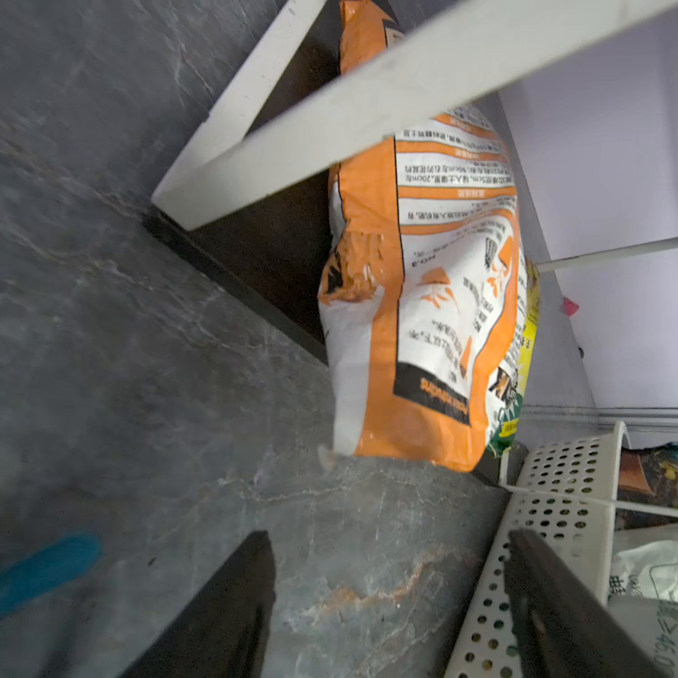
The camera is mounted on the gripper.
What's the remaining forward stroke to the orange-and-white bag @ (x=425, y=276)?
53 mm

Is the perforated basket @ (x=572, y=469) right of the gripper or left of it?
Right

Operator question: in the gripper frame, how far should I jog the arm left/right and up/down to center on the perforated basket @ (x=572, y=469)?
157 mm to the right, then 153 mm down

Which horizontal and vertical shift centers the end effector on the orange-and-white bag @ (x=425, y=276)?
12 mm to the right, then 49 mm up

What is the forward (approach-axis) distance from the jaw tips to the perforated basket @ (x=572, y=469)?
177 mm

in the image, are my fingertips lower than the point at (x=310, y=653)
No

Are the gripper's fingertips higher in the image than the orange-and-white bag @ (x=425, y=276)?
No

